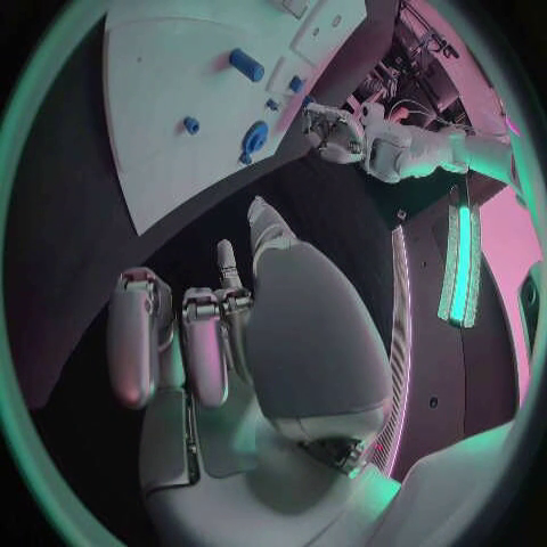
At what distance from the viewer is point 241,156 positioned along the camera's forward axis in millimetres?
281

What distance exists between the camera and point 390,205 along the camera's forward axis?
6.775 ft

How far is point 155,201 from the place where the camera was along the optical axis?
171mm

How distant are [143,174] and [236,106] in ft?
0.47

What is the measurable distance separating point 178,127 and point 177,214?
0.17 meters

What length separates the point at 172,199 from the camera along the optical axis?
0.21m

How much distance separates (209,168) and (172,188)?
0.241 feet

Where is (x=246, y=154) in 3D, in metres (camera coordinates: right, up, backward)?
(-0.048, 0.196, -0.279)

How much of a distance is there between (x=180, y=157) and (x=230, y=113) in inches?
3.36

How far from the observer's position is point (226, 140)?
8.19 inches

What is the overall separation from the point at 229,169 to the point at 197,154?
118 mm

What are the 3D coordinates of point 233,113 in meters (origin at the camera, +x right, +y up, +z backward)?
(-0.052, 0.182, -0.169)

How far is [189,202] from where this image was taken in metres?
0.27

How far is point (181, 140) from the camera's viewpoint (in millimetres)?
135

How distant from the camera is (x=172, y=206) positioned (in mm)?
218

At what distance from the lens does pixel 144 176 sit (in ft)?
0.40

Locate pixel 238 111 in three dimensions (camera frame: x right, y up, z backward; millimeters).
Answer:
(-45, 190, -174)
